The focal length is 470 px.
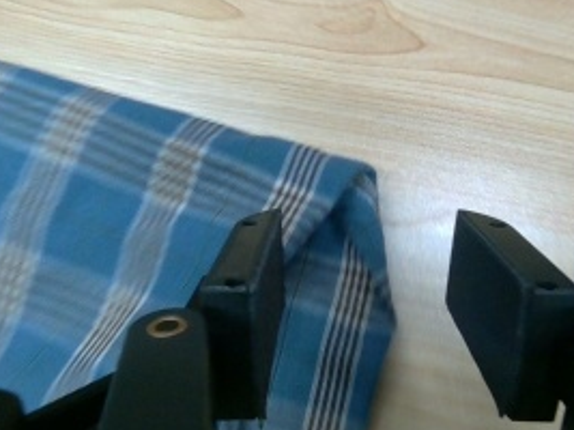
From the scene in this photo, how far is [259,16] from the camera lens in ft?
0.58

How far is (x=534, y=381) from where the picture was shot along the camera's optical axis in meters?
0.07

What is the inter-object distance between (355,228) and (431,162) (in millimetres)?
36

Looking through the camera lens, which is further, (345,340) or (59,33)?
(59,33)

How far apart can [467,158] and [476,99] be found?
2.4 centimetres

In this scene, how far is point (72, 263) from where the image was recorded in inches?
5.76

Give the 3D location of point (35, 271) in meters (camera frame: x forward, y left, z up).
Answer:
(0.146, 0.075, -0.017)

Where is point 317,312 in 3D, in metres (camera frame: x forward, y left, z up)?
(0.133, -0.009, -0.028)

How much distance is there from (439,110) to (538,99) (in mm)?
36

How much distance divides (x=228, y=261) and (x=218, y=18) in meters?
0.12

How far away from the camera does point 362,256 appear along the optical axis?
0.14 m

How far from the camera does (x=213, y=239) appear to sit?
13.3 centimetres

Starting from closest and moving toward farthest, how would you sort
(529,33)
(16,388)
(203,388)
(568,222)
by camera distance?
(203,388)
(16,388)
(568,222)
(529,33)

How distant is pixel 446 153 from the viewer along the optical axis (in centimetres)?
15.4

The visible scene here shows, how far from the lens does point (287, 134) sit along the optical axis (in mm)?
158

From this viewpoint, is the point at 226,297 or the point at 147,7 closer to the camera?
the point at 226,297

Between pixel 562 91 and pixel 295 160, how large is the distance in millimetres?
100

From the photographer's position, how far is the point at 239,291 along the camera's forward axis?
0.243ft

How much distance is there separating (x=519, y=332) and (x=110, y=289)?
113 mm

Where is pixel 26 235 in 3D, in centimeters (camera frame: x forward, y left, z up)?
(15.0, 8.0, -0.6)

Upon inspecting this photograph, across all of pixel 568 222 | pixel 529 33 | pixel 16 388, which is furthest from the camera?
pixel 529 33

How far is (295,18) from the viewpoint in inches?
6.89
